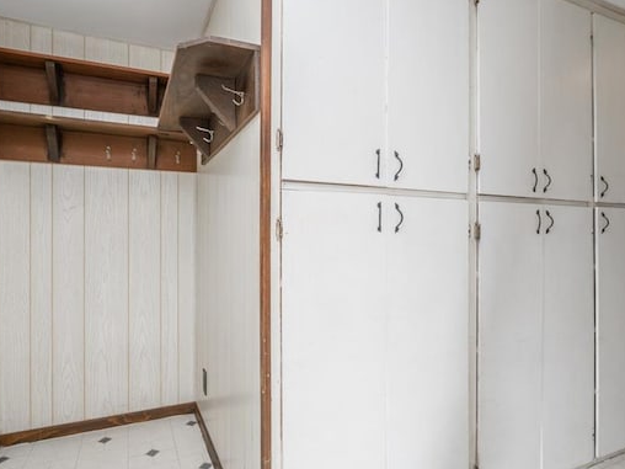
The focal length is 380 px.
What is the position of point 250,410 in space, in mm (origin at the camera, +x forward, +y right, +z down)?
(1677, -276, 777)

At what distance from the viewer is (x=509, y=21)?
84.7 inches

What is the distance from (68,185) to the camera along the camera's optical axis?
276 centimetres

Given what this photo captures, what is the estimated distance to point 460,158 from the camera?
6.49 feet

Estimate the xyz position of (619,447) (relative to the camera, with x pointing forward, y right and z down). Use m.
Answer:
(2.53, 1.98, 1.37)

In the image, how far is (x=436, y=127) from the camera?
1.90 metres

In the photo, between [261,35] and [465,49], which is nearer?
[261,35]

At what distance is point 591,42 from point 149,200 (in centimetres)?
322

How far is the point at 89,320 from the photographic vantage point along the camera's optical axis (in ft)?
9.17

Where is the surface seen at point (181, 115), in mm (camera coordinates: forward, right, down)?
(2275, -784, -711)

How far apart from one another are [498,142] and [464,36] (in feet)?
1.87

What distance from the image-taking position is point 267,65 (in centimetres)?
151

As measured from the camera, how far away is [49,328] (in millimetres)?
2681

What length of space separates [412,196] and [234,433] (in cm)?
148

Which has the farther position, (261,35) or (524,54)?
(524,54)

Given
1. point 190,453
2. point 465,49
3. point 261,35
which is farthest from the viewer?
point 190,453

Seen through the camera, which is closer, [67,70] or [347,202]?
[347,202]

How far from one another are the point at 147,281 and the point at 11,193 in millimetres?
1088

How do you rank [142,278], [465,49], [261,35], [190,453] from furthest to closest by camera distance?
1. [142,278]
2. [190,453]
3. [465,49]
4. [261,35]

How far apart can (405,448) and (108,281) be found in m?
2.34

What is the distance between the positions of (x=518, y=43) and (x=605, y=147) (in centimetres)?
97

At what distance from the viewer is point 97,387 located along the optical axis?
2803 mm

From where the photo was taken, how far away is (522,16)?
2203 millimetres
